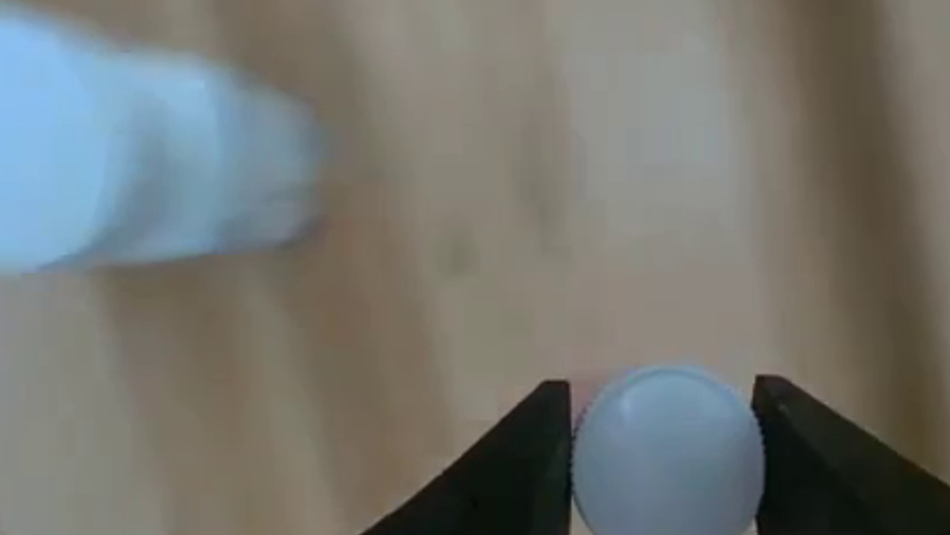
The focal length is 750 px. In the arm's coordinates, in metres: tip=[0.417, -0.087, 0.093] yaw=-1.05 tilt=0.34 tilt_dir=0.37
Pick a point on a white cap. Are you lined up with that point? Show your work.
White cap: pixel (668, 469)
Going straight down, the gripper lands at: (657, 413)
Gap right in the picture ~ -0.002 m
Gap up in the picture ~ -0.003 m
Picture right, in the arm's axes = (cos(yaw), sin(yaw)) = (cos(-1.05), sin(-1.05)) = (0.498, -0.867)
Picture up, in the arm's axes = (-sin(yaw), cos(yaw)) = (0.867, 0.498)
Move = gap right * picture right + gap up * picture up = -0.002 * (0.498, -0.867) + (-0.003) * (0.867, 0.498) = (-0.004, 0.000) m
Target = tip + move = (0.417, -0.087) + (-0.004, 0.000) = (0.413, -0.087) m
Distance to move = sqrt((-0.004)**2 + 0.000**2) = 0.004 m
Lined up (within 0.02 m)? 0.004 < 0.02, so yes
